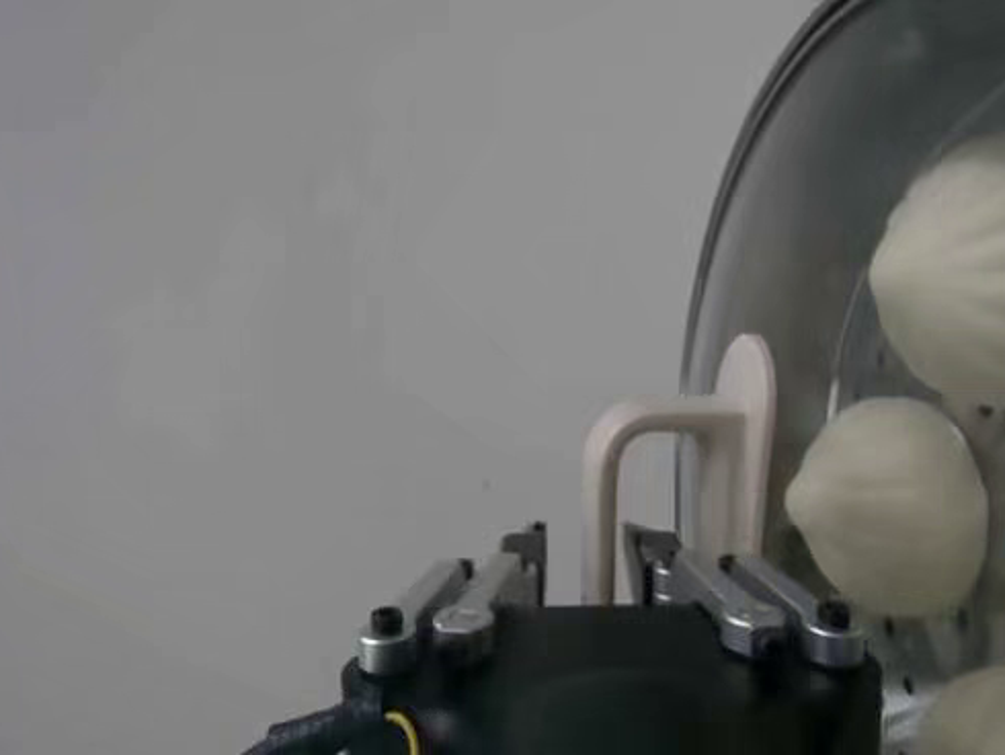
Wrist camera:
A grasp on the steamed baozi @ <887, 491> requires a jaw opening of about 0.064 metres.
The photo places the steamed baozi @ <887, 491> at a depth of 0.226 metres.
